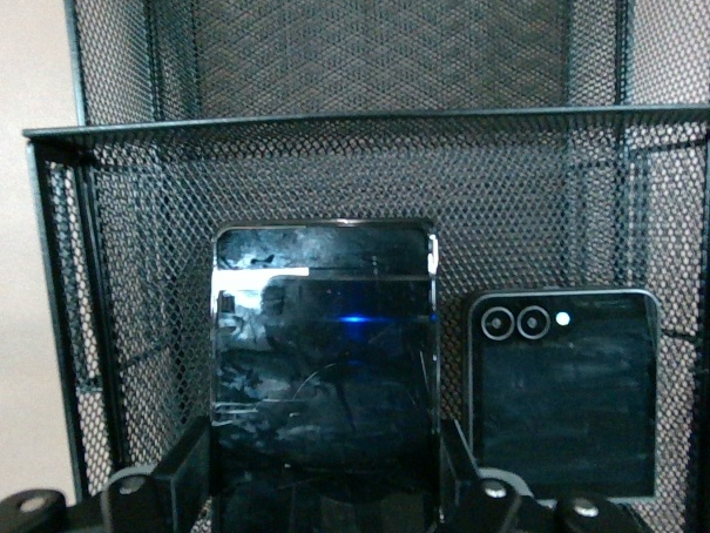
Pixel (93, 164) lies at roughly 6.5 inches from the camera.
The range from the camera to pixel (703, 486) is 7.3 inches.
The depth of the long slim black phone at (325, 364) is 5.8 inches.
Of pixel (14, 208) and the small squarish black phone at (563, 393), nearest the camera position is the small squarish black phone at (563, 393).
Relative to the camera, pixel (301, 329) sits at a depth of 5.8 inches.
